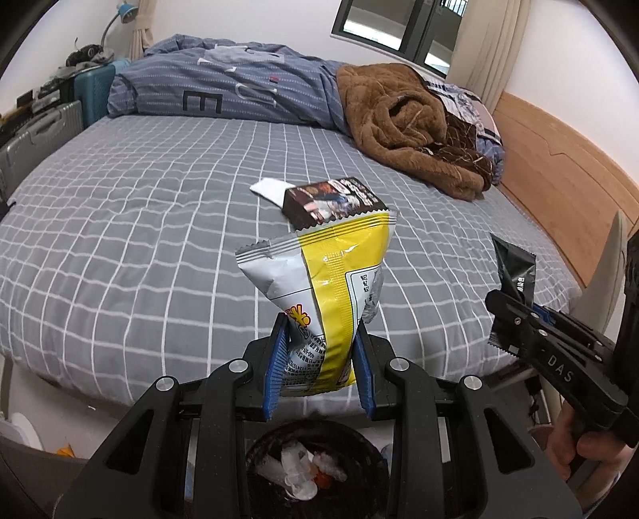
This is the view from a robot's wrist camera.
The additional distance from the camera to the surface at column 346, row 71, beyond the surface at column 300, row 250, is 719 mm.
The distance from the camera to the surface at column 173, row 269 is 253 mm.
The depth of the surface at column 402, row 109 is 733 mm.
The surface at column 390, row 437 has a depth from the camera of 610 mm.
Measured in 3D, the distance from the surface at column 314, row 305 to the surface at column 390, row 437 is 782 mm.
